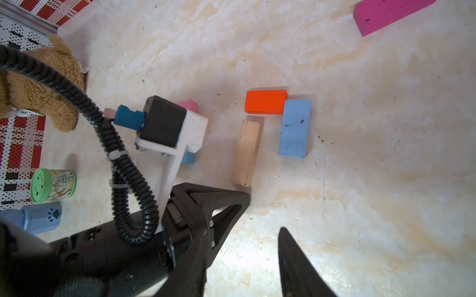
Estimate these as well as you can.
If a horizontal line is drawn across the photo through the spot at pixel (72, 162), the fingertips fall below it.
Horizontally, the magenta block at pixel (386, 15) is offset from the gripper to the right.
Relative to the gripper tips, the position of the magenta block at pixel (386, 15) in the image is higher.
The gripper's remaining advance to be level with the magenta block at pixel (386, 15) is 13.6 centimetres.
